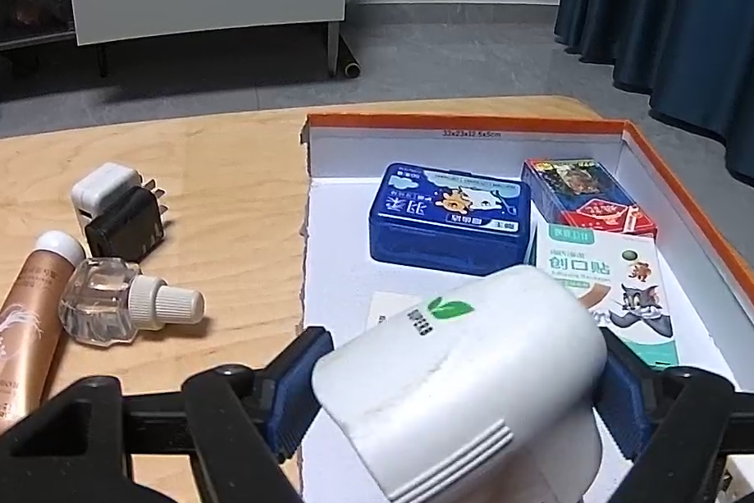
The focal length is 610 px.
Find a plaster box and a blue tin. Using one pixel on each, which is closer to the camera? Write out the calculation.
Plaster box: at (614, 290), depth: about 29.9 cm
Blue tin: at (450, 216), depth: about 33.5 cm
Compare the depths: 29.9 < 33.5
Answer: plaster box
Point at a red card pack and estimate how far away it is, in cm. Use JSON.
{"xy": [585, 195], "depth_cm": 39.1}
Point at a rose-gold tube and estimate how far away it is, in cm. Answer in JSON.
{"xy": [14, 339], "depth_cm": 23.3}
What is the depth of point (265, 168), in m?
0.420
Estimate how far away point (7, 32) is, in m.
1.132
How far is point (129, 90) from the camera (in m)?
1.323
